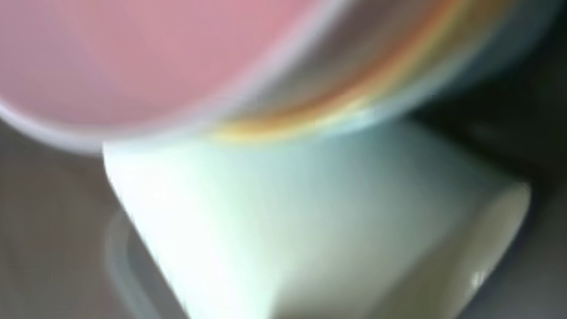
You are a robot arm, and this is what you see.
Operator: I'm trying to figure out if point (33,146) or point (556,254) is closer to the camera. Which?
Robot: point (556,254)
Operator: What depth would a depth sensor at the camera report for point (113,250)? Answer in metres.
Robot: about 0.230 meters
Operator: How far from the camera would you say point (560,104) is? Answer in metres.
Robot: about 0.154 meters
